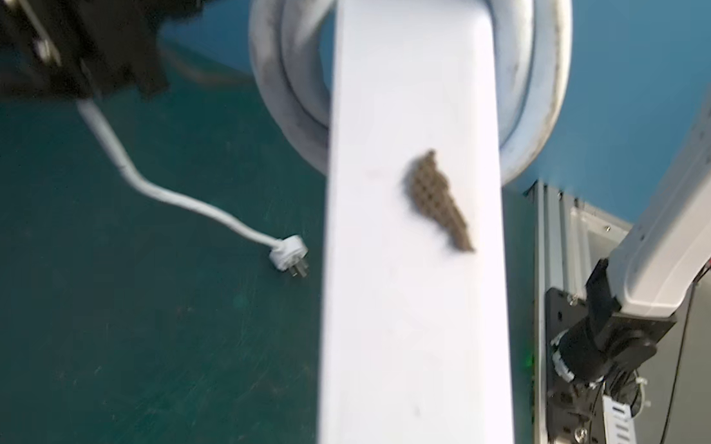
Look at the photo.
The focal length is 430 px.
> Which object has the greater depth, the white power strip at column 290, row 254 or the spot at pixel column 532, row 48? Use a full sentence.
Of the white power strip at column 290, row 254 and the spot at pixel column 532, row 48, the one farther from the camera is the white power strip at column 290, row 254.
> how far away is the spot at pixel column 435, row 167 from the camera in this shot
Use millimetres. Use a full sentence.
The estimated depth of the spot at pixel column 435, row 167 from the camera is 66 mm.
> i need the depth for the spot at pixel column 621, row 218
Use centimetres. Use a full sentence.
The spot at pixel column 621, row 218 sits 69 cm from the camera.
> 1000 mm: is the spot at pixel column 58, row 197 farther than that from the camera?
no
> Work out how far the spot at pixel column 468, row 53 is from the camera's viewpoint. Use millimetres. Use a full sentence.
The range from the camera to the spot at pixel column 468, row 53 is 73 mm.
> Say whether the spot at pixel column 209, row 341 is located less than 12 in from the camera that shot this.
no
